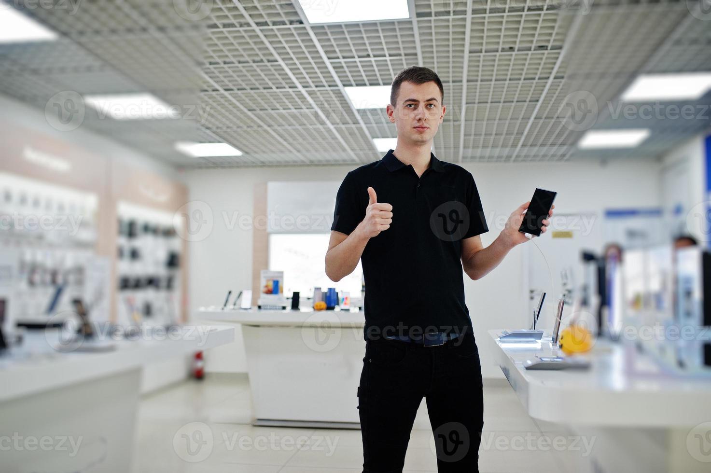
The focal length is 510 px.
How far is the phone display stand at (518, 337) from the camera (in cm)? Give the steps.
Edges: (499, 336), (542, 336)
Actual span ≈ 19.9 cm
Apparent span = 542 - 499 = 43 px
Distance = focal length * actual span / apparent span = 510 * 19.9 / 43 = 236.0 cm
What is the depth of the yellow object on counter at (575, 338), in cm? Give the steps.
Edges: (558, 340), (592, 340)
Actual span ≈ 10.2 cm
Apparent span = 592 - 558 = 34 px
Distance = focal length * actual span / apparent span = 510 * 10.2 / 34 = 153.0 cm
